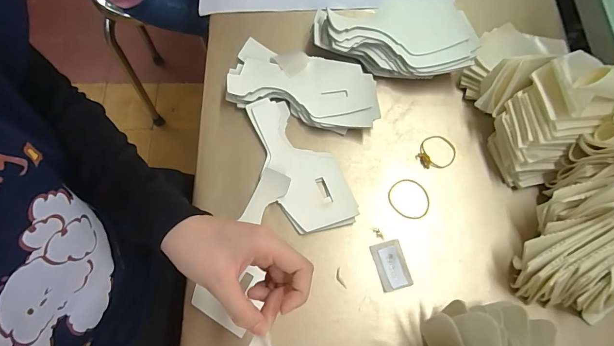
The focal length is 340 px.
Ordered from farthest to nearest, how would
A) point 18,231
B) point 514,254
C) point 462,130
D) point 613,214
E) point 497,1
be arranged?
1. point 497,1
2. point 462,130
3. point 514,254
4. point 613,214
5. point 18,231

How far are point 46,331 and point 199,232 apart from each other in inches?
6.54

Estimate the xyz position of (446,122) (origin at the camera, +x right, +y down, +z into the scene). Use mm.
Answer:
(184, -66, 466)

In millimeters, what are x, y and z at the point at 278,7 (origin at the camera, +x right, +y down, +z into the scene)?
(-43, -246, 520)

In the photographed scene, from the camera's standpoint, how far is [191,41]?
4.033 feet

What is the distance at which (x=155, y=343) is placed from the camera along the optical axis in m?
0.422

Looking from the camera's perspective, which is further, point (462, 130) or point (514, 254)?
point (462, 130)

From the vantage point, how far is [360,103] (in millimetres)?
449

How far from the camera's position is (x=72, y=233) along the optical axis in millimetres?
278

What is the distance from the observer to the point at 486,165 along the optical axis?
1.485ft

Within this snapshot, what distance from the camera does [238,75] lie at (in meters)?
0.457

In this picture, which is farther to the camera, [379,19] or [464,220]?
[379,19]

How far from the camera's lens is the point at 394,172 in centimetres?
43.9

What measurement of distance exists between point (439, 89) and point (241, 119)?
27.4 centimetres

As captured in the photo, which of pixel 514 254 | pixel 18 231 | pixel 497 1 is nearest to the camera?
pixel 18 231

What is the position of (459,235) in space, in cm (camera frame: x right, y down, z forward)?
(18.2, 7.5, 41.7)

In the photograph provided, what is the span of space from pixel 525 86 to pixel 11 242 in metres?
0.526

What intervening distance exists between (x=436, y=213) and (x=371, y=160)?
10.1 cm

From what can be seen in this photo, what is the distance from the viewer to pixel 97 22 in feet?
4.397

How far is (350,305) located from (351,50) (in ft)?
1.074

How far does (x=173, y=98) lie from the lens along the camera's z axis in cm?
124.3

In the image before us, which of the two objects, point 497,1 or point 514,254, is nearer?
point 514,254

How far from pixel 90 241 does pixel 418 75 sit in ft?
1.374
